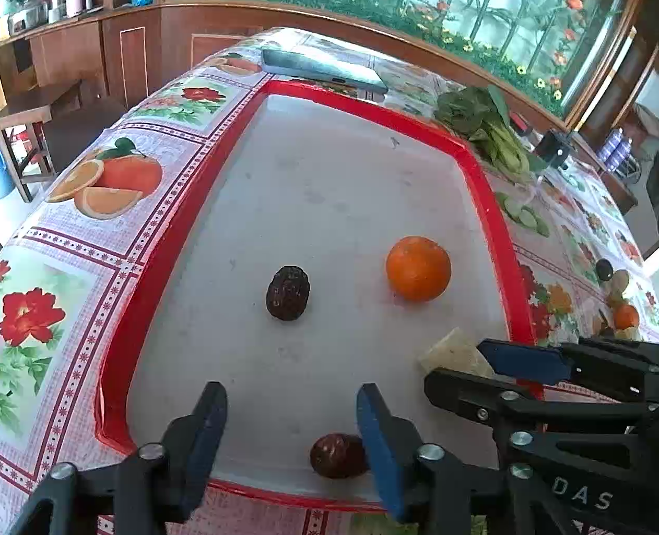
**Question:** From where the camera stands, is the spot at pixel (513, 314) or the spot at pixel (360, 403) closer?
**Answer:** spot at pixel (360, 403)

**Question:** What is the direct line distance between the spot at pixel (513, 314) and the spot at pixel (360, 403) (mm)? Digits only.
**Answer:** 130

**Question:** What's the z-distance of the spot at pixel (459, 81) from the camera (mm)? Digits only.
**Answer:** 1059

